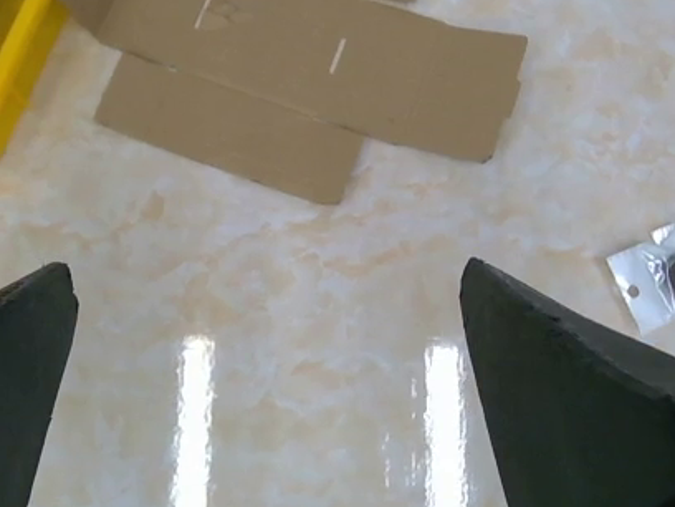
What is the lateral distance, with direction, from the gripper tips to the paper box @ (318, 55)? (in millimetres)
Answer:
29 mm right
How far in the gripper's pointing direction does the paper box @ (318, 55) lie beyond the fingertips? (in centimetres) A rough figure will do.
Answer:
29 cm
